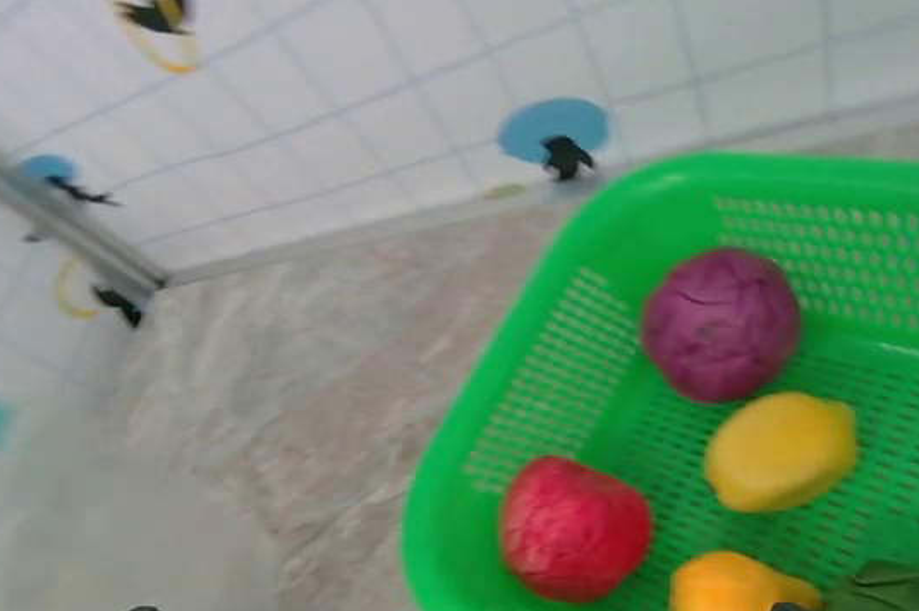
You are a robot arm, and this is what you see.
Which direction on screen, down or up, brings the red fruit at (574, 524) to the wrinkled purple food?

Up

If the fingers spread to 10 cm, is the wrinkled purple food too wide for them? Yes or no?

No

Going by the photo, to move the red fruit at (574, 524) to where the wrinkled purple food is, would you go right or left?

Right

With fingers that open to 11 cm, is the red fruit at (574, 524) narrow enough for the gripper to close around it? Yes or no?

Yes

